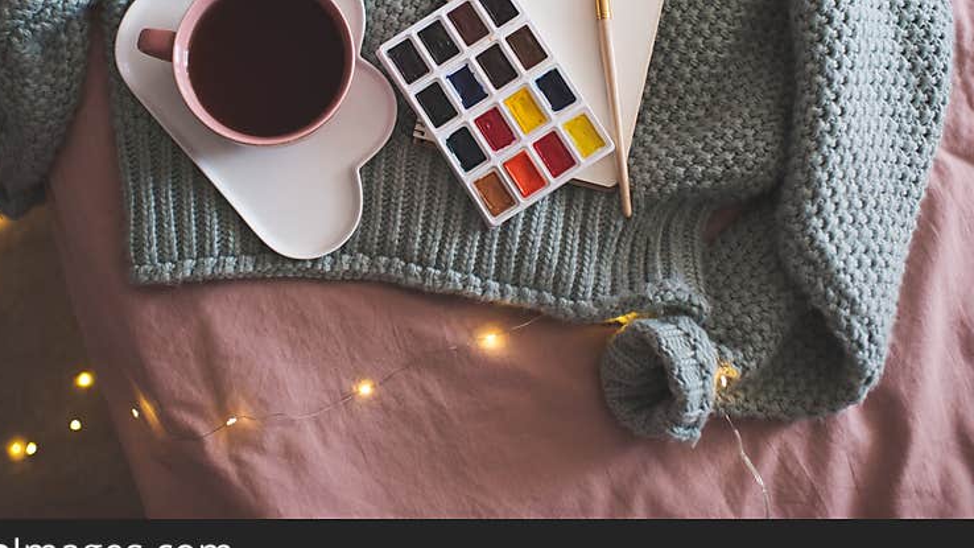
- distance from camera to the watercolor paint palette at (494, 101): 0.721 m.
